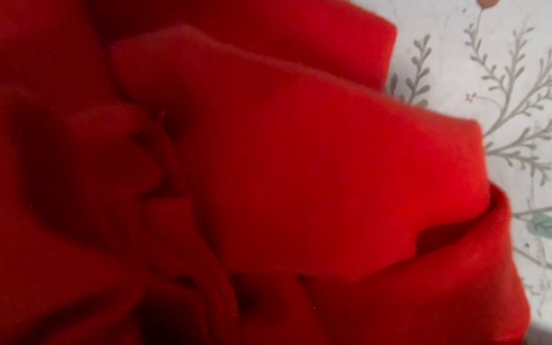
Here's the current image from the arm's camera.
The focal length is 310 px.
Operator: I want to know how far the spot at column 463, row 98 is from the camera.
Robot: That's 3.6 inches.
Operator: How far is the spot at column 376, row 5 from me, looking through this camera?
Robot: Estimated at 4.0 inches.
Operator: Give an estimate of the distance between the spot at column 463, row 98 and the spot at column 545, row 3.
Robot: Around 1.4 inches.
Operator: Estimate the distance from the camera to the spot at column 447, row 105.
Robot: Estimated at 3.7 inches.
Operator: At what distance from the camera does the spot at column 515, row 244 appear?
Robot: Roughly 3.3 inches.
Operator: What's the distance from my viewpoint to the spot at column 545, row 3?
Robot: The camera is 3.3 inches from the spot at column 545, row 3.
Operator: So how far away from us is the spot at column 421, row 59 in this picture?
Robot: It's 3.8 inches away.
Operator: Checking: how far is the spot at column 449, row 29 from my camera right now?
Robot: Roughly 3.7 inches from the viewpoint.
